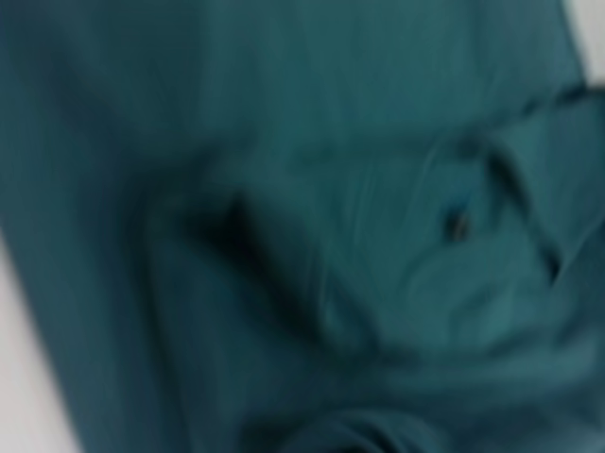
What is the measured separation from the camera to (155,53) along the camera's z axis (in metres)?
0.24

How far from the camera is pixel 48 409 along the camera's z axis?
196 millimetres

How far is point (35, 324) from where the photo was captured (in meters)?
0.20

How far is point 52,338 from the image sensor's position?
20.0 cm

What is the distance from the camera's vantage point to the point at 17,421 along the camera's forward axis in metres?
0.19

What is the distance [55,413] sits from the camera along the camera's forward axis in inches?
7.74

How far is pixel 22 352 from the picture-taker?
194 millimetres

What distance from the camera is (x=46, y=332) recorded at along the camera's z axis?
0.20 meters
